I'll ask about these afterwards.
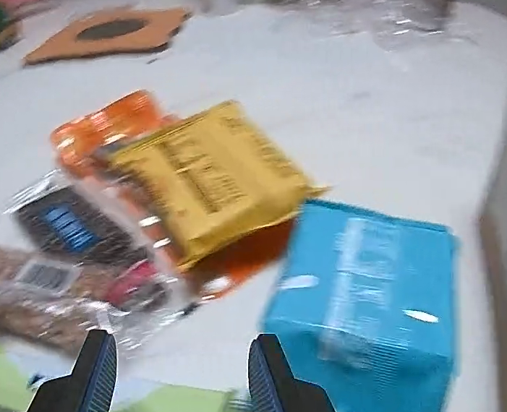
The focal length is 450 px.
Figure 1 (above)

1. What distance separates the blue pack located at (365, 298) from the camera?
about 14.5 centimeters
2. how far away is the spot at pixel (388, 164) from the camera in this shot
about 28.3 centimeters
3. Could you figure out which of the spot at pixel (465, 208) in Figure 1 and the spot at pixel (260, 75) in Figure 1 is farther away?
the spot at pixel (260, 75) in Figure 1
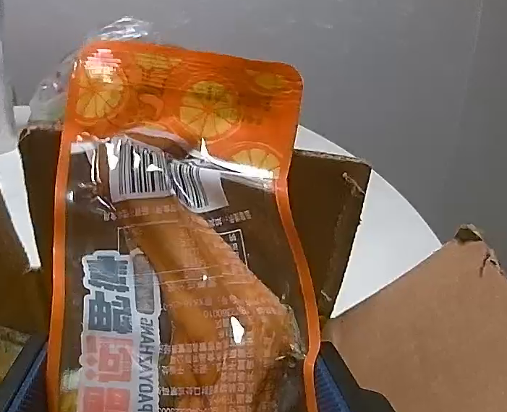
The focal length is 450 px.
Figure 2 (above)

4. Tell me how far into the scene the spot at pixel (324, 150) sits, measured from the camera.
about 69.3 centimeters
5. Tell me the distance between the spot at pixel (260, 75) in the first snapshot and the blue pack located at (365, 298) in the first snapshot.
about 29.5 centimeters
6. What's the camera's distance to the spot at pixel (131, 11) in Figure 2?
about 107.6 centimeters
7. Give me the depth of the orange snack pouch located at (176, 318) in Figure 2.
about 10.7 centimeters
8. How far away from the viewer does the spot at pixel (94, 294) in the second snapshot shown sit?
about 10.7 centimeters
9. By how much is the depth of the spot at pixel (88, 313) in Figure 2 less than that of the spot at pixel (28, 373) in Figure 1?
4.6 centimeters
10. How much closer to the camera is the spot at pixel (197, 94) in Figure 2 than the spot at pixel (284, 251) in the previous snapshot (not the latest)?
8.0 centimeters
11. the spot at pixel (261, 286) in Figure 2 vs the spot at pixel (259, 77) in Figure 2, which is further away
the spot at pixel (259, 77) in Figure 2
